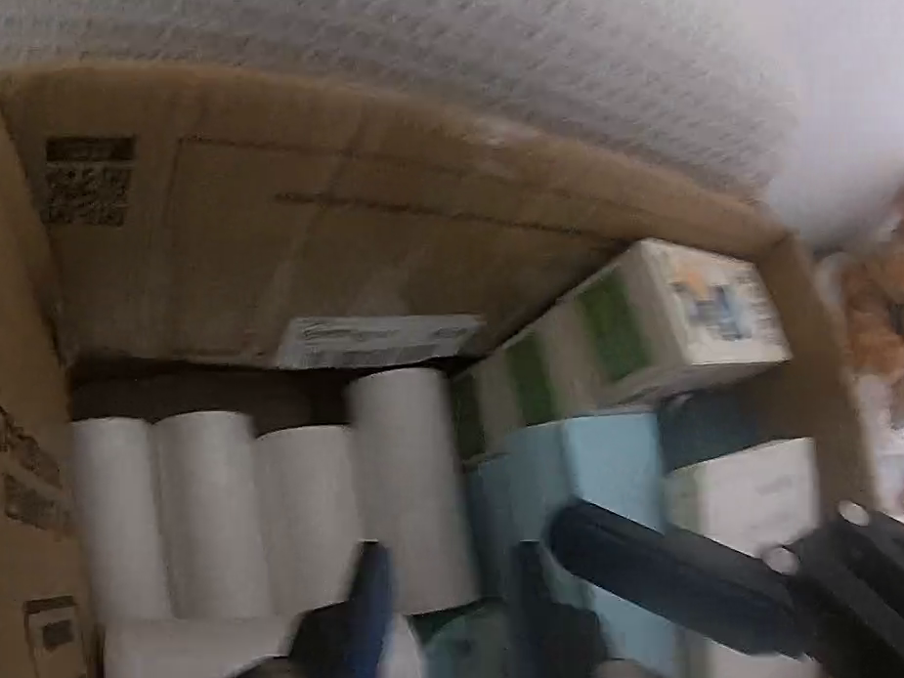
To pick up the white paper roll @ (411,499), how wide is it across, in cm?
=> 4.1 cm.
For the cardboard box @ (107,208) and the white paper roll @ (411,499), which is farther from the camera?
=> The white paper roll.
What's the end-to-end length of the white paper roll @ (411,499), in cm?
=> 9.9 cm.
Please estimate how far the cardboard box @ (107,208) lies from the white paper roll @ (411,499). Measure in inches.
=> 6.1 in.
